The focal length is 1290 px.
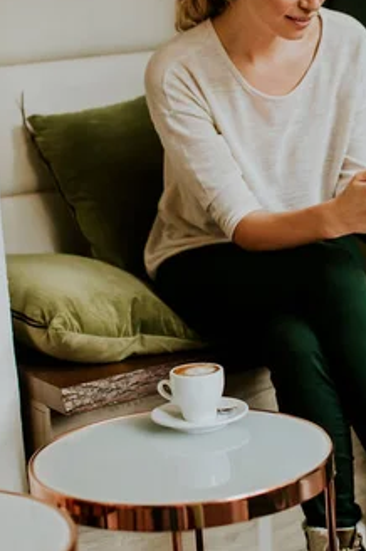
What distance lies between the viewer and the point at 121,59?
2.90 metres

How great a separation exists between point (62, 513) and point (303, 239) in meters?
0.79

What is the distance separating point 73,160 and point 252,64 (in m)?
0.51

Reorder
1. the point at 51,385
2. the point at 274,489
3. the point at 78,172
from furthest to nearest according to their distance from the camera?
the point at 78,172, the point at 51,385, the point at 274,489

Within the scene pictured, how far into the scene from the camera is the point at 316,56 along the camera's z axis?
7.85 feet

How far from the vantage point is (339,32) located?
2.42 metres

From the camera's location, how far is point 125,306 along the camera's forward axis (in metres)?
2.36

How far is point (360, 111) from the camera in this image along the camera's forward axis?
2.40 metres

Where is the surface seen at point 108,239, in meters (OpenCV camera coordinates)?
(-0.15, -0.07, 2.65)

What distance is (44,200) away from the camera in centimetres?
280

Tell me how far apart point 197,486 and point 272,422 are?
10.3 inches

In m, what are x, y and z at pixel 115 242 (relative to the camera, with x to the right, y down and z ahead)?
(-0.14, -0.07, 2.65)

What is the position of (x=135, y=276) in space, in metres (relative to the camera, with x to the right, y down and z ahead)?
(-0.10, 0.00, 2.59)

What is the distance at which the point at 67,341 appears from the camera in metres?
2.28

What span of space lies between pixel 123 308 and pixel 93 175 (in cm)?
43

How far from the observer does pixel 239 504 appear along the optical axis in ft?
5.26

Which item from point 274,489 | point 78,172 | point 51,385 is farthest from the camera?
point 78,172

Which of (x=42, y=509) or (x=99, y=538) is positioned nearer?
(x=42, y=509)

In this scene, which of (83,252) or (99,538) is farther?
(83,252)

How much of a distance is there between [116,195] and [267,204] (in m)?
0.42

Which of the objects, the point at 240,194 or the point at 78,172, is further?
the point at 78,172

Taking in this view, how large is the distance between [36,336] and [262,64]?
64cm

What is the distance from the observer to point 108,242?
2.64m
